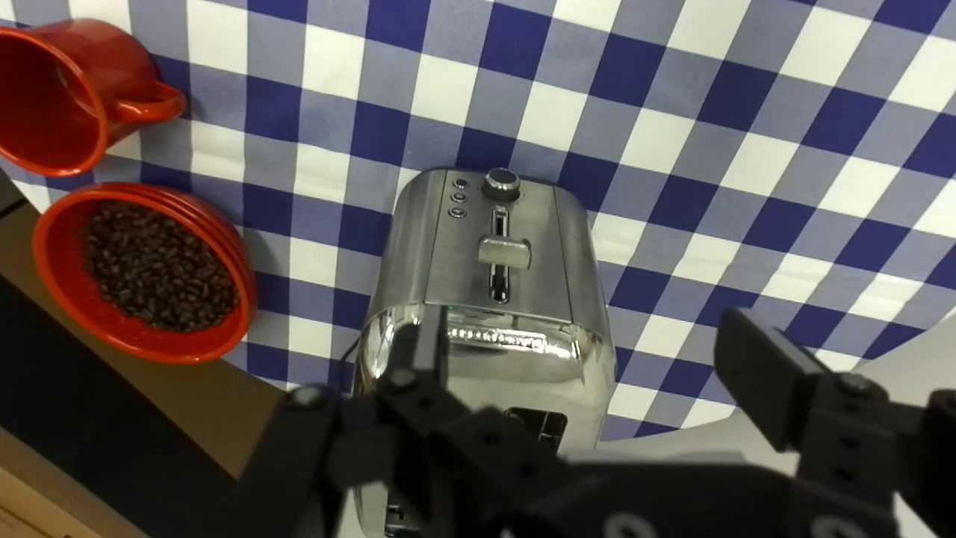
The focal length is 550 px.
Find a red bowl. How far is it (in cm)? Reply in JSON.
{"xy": [164, 346], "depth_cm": 45.7}
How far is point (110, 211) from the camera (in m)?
0.413
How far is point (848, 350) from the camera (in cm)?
49.7
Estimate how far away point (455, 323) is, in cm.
28.2
